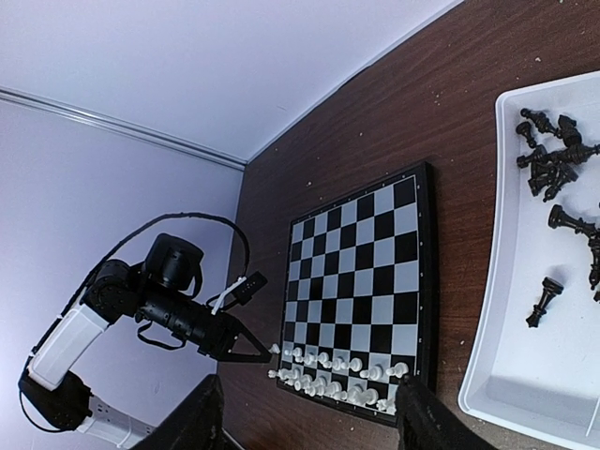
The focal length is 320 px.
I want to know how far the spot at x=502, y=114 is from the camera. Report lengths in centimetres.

23.1 centimetres

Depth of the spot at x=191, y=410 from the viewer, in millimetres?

69 millimetres

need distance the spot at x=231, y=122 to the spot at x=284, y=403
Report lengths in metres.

0.633 metres

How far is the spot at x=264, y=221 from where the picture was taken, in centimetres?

68.5 centimetres

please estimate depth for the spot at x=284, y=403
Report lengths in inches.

17.9 inches

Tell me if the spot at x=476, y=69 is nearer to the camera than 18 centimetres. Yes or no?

No

